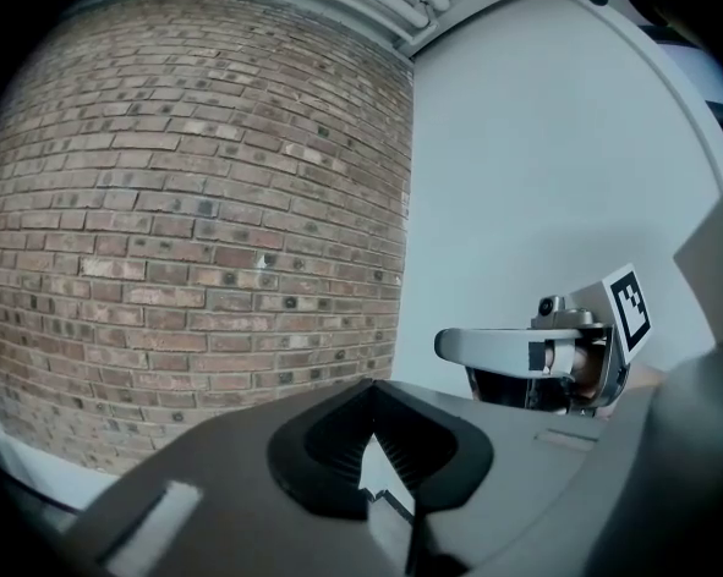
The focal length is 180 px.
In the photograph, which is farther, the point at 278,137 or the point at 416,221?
the point at 416,221

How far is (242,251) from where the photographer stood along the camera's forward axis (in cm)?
44.7

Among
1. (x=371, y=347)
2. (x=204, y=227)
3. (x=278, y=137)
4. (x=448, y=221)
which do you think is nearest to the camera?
(x=204, y=227)

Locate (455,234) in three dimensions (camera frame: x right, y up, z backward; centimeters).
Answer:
(33.2, 19.5, -59.5)

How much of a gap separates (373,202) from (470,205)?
351 mm

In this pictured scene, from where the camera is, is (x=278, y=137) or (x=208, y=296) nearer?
(x=208, y=296)

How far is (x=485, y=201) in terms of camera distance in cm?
50.5

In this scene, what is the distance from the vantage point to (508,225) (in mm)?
444

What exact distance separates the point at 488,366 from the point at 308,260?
1.735 feet

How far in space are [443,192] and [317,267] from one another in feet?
1.83

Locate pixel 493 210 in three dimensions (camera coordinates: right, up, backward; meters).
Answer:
(0.417, 0.251, -0.482)

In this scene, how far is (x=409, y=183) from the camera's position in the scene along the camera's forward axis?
76.0 centimetres

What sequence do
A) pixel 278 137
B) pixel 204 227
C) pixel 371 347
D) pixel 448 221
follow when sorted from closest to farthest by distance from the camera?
pixel 204 227
pixel 278 137
pixel 448 221
pixel 371 347

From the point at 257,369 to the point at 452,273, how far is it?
0.70 m

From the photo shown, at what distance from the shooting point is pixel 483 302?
1.658ft

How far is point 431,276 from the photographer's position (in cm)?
66.8

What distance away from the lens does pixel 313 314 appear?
571 millimetres

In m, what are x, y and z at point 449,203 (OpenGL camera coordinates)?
(0.328, 0.323, -0.616)

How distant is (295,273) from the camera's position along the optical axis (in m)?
0.53

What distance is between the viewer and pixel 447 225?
0.62 metres

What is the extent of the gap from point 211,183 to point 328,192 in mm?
349

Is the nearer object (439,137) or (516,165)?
(516,165)

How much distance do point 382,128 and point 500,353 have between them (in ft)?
3.06
